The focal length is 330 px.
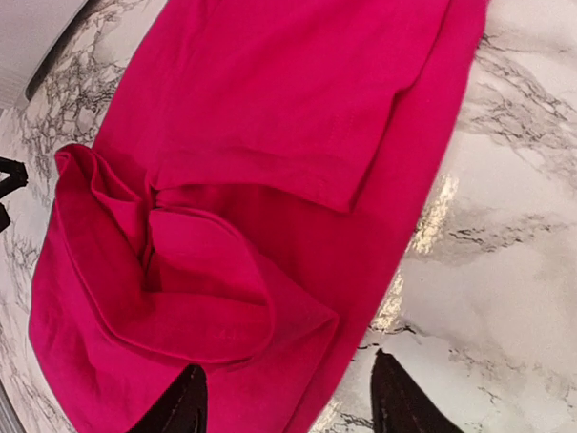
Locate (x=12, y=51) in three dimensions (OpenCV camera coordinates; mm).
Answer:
(-351, -211, 278)

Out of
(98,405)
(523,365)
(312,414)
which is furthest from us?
(98,405)

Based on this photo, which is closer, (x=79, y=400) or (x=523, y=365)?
(x=523, y=365)

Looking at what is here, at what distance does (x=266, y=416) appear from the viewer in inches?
5.05

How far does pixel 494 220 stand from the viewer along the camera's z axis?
0.405 feet

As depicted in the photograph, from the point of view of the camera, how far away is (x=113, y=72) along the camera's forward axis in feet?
0.849

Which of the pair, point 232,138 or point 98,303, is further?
point 232,138

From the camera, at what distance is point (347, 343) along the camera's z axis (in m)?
0.136

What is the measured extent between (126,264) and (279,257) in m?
0.087

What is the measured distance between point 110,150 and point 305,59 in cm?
15.1

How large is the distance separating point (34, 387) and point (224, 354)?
0.300 m

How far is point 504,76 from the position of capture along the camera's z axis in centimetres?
12.9

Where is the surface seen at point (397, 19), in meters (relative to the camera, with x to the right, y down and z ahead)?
(0.055, -0.099, 0.139)

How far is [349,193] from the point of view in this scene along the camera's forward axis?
0.136m

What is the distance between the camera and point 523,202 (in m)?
0.119

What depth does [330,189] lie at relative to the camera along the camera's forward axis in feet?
0.455

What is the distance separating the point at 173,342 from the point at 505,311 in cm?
14.1

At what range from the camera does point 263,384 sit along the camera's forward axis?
131 millimetres

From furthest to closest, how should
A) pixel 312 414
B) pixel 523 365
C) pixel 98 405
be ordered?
1. pixel 98 405
2. pixel 312 414
3. pixel 523 365

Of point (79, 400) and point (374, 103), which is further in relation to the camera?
point (79, 400)

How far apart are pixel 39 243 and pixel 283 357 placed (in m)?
0.283

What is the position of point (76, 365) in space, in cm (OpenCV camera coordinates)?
(-14.8, 10.5, 18.1)

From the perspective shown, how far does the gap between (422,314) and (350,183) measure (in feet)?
0.211
